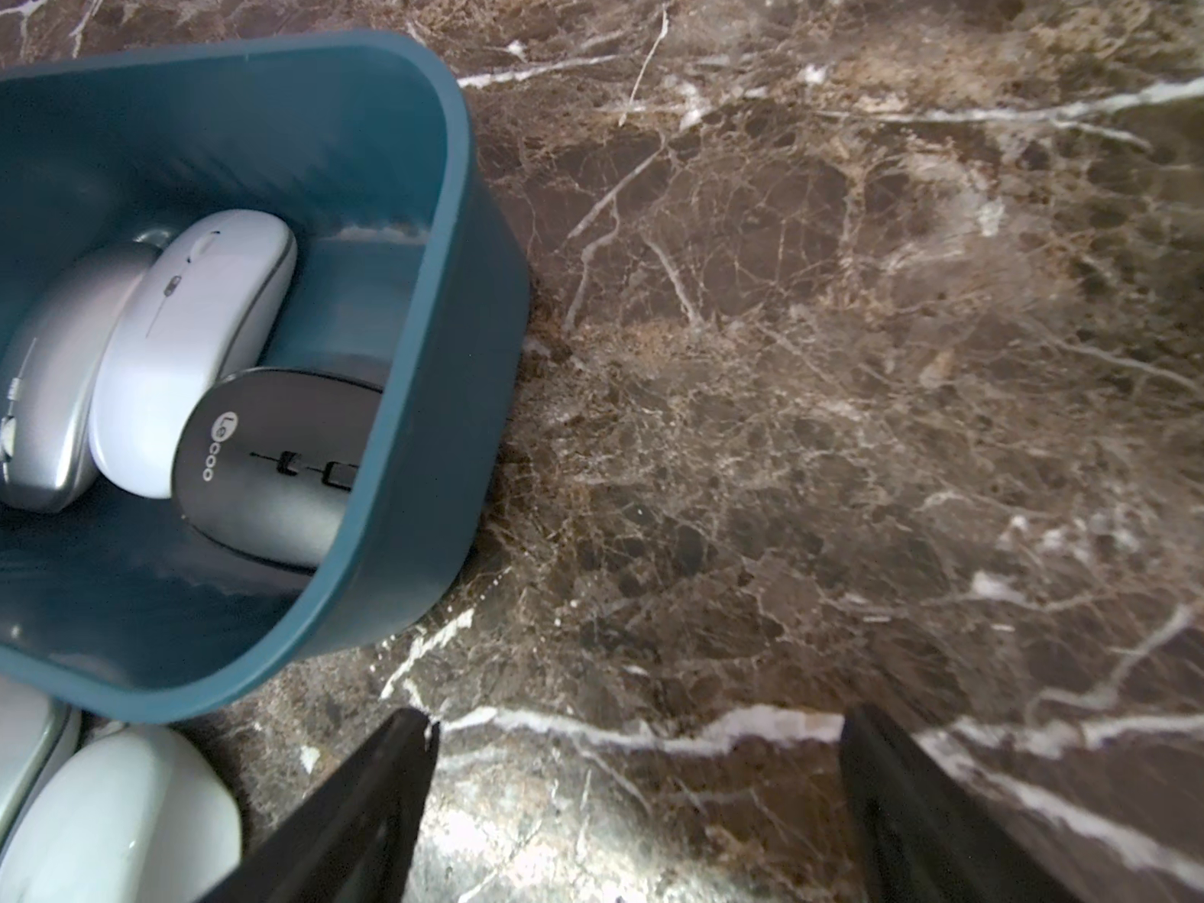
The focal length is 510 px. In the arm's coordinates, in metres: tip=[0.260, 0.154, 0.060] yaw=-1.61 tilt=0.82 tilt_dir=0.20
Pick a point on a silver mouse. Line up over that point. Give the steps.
Silver mouse: pixel (35, 436)
Spot straight below the gripper: (675, 705)
Offset right in the image ~ -0.238 m
Offset up in the image ~ 0.080 m
Image right, in the arm's axes = (cos(yaw), sin(yaw)) = (cos(-1.61), sin(-1.61)) = (-0.039, -0.999)
Image up, in the arm's axes = (-sin(yaw), cos(yaw)) = (0.999, -0.039)
Move = offset right * image right + offset up * image up = -0.238 * (-0.039, -0.999) + 0.080 * (0.999, -0.039) = (0.089, 0.235) m
New position = tip + move = (0.260, 0.154) + (0.089, 0.235) = (0.349, 0.389) m
Length of the move = sqrt(0.089**2 + 0.235**2) = 0.251 m
Lined up before the move (within 0.02 m)? 0.251 >= 0.02, so no
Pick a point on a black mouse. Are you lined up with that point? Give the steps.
Black mouse: pixel (274, 436)
Spot straight below the gripper: (675, 705)
Offset right in the image ~ -0.113 m
Offset up in the image ~ 0.068 m
Image right, in the arm's axes = (cos(yaw), sin(yaw)) = (cos(-1.61), sin(-1.61)) = (-0.039, -0.999)
Image up, in the arm's axes = (-sin(yaw), cos(yaw)) = (0.999, -0.039)
Move = offset right * image right + offset up * image up = -0.113 * (-0.039, -0.999) + 0.068 * (0.999, -0.039) = (0.072, 0.110) m
New position = tip + move = (0.260, 0.154) + (0.072, 0.110) = (0.332, 0.264) m
Length of the move = sqrt(0.072**2 + 0.110**2) = 0.131 m
Lined up (within 0.02 m)? 0.131 >= 0.02, so no
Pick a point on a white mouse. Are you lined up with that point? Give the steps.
White mouse: pixel (193, 325)
Spot straight below the gripper: (675, 705)
Offset right in the image ~ -0.171 m
Offset up in the image ~ 0.114 m
Image right, in the arm's axes = (cos(yaw), sin(yaw)) = (cos(-1.61), sin(-1.61)) = (-0.039, -0.999)
Image up, in the arm's axes = (-sin(yaw), cos(yaw)) = (0.999, -0.039)
Move = offset right * image right + offset up * image up = -0.171 * (-0.039, -0.999) + 0.114 * (0.999, -0.039) = (0.121, 0.166) m
New position = tip + move = (0.260, 0.154) + (0.121, 0.166) = (0.381, 0.320) m
Length of the move = sqrt(0.121**2 + 0.166**2) = 0.205 m
Lined up (within 0.02 m)? 0.205 >= 0.02, so no
